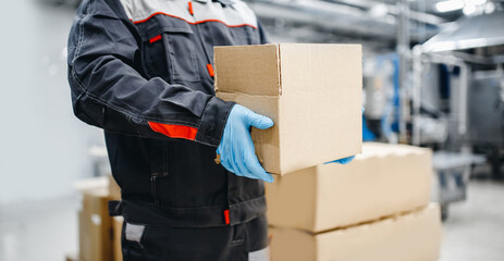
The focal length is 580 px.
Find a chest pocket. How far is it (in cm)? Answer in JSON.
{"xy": [171, 52], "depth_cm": 145.3}
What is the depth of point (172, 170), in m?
1.451
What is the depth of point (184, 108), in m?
1.258
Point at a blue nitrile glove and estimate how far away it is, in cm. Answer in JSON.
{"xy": [243, 144], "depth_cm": 127.6}
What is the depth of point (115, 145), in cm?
147.9
